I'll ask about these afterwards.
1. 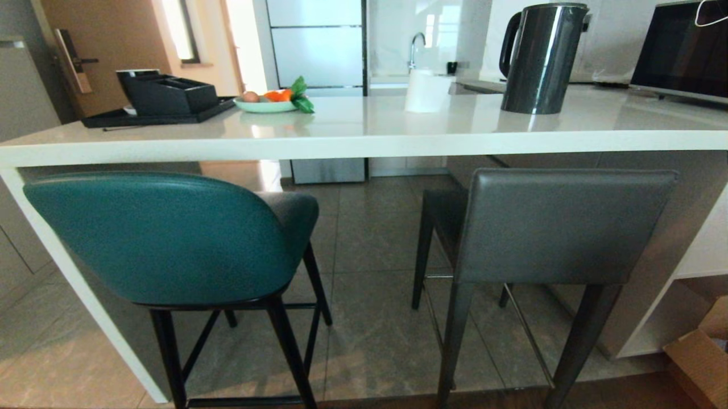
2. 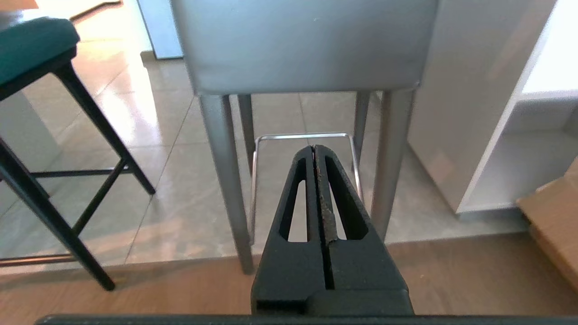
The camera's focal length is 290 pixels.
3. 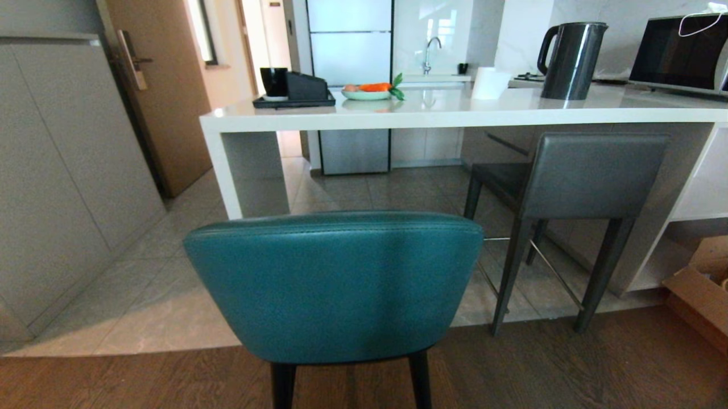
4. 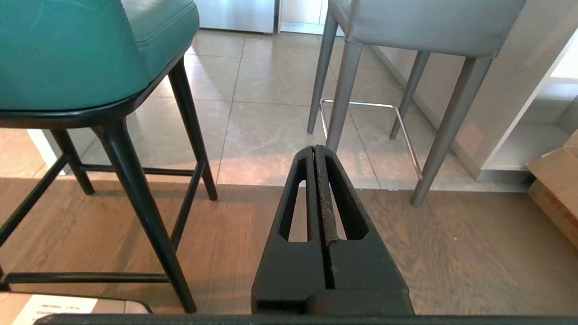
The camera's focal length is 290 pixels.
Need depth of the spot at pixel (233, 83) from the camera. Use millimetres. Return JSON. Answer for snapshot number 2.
{"estimate_mm": 467}
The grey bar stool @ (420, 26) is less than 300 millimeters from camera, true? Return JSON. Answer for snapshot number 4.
{"estimate": false}
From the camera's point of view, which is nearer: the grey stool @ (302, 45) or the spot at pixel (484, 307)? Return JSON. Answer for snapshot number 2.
{"estimate": "grey stool @ (302, 45)"}
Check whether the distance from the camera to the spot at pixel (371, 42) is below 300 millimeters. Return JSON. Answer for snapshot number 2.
{"estimate": false}
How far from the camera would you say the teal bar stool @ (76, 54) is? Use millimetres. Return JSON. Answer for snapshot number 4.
{"estimate_mm": 298}
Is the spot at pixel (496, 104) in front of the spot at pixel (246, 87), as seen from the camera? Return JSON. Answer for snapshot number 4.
{"estimate": true}
